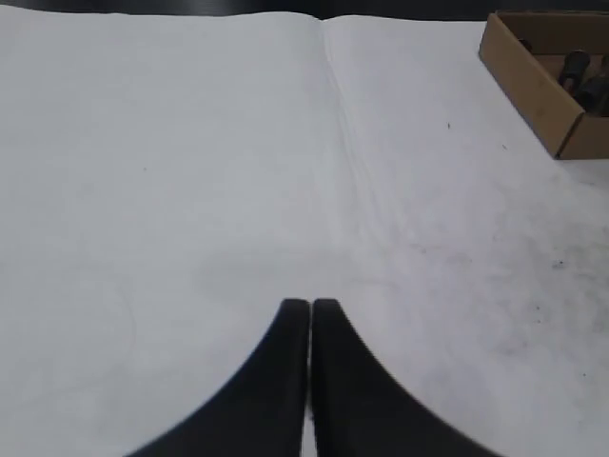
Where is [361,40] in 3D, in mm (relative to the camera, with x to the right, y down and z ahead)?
(52, -158, 444)

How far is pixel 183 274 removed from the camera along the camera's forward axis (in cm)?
25.3

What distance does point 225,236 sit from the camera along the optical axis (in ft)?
0.896

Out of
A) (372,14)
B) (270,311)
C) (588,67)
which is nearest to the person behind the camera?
(270,311)

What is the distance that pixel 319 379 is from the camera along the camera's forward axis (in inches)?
3.87

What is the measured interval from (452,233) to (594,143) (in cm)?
13.5

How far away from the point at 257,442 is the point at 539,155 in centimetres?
34.2

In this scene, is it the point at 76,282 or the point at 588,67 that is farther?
the point at 588,67

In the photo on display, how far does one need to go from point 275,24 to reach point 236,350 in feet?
1.085

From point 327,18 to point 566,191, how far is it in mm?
281

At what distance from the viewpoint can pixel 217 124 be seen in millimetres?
344

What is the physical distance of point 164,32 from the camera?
0.427 meters

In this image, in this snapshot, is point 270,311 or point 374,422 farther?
point 270,311

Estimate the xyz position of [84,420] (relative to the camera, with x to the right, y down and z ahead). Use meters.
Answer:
(-0.093, 0.090, 0.200)

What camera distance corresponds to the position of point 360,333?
0.237 meters

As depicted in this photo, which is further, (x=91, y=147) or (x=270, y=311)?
(x=91, y=147)

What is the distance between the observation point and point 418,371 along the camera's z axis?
0.225m

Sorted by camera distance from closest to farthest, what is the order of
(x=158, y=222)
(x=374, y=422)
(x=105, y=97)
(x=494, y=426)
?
(x=374, y=422), (x=494, y=426), (x=158, y=222), (x=105, y=97)

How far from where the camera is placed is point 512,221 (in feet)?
0.976

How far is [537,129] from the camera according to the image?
0.360 metres

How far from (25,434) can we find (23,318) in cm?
5.7

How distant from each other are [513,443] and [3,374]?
0.227 meters

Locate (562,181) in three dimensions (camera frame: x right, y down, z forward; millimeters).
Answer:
(178, -18, 328)
